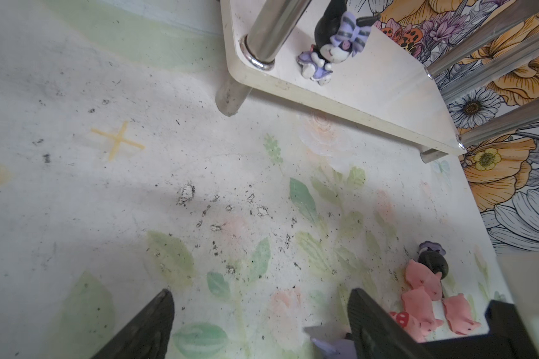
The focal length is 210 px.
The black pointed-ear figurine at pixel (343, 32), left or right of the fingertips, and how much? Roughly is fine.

From here, 60 millimeters to the right.

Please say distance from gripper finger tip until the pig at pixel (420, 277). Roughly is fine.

270 millimeters from the fingertips.

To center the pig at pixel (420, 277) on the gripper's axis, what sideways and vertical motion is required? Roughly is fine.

Shift 201 millimeters to the right and 132 millimeters down.

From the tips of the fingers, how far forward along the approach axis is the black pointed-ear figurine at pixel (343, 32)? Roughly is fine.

121 millimeters from the fingertips.

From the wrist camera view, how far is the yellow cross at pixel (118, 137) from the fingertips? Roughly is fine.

About 145 millimeters.

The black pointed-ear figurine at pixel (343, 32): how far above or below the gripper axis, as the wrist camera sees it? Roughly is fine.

109 millimeters up in the wrist view.

